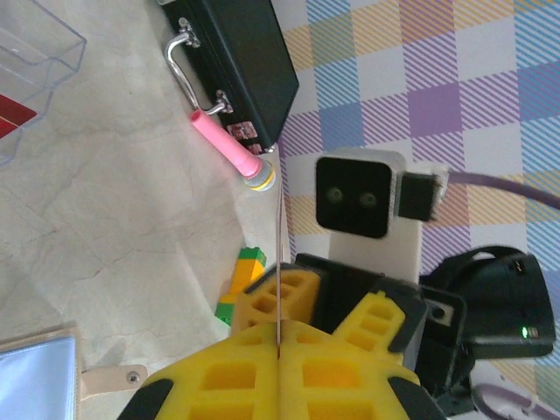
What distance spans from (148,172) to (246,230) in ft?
0.72

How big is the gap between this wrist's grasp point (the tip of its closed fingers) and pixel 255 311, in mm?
48

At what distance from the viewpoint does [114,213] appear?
0.33m

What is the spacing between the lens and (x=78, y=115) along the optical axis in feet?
0.99

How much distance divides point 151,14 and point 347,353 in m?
0.45

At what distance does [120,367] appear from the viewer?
31.9 cm

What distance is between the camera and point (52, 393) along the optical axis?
0.843 ft

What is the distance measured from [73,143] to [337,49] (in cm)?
56.9

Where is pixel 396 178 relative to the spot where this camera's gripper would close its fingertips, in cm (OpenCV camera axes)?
(5.6, -5.1, 6.8)

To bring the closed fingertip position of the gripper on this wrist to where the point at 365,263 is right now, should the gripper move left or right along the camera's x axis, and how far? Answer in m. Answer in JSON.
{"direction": "right", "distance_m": 0.047}

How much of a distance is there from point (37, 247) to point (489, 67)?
710mm

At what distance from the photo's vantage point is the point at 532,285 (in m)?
0.20

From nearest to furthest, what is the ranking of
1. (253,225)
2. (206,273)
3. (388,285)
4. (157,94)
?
(388,285)
(157,94)
(206,273)
(253,225)

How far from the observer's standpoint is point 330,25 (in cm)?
69.4

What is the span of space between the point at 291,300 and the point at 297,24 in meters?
0.71

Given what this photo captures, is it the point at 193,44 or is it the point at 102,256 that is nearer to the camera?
the point at 102,256

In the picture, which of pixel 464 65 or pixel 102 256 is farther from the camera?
pixel 464 65

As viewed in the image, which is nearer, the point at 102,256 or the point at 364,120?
the point at 102,256

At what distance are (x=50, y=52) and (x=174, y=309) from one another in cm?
27.9

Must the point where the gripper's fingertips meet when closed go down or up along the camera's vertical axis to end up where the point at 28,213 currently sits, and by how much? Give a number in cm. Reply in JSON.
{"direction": "up", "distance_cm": 3.4}

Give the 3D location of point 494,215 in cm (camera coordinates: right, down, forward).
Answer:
(39.5, 0.8, 61.2)

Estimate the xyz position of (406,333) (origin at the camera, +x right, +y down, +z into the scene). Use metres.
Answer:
(0.049, 0.045, 0.126)

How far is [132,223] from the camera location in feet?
1.15

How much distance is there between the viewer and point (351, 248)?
18.6cm

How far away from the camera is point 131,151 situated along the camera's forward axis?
0.35m

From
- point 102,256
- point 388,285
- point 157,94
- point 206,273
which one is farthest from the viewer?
point 206,273

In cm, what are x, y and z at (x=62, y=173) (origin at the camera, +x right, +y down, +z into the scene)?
(-17.9, -3.2, 28.6)
